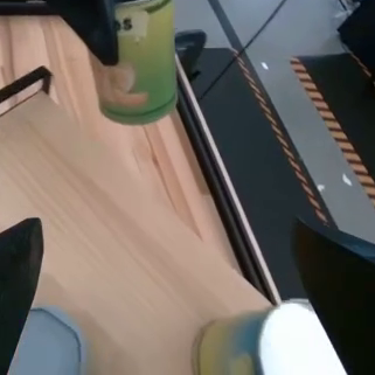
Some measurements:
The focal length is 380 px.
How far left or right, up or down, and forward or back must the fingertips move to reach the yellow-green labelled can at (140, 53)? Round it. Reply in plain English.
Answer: To land the fingertips on the yellow-green labelled can at (140, 53), translate the gripper 0.01 m left, 0.04 m up and 0.17 m forward.
